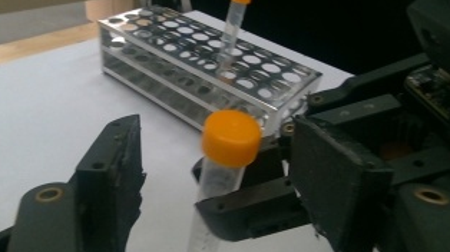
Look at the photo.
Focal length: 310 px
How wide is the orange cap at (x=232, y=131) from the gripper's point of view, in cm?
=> About 2.0 cm.
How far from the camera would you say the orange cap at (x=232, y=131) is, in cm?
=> Roughly 10.9 cm.
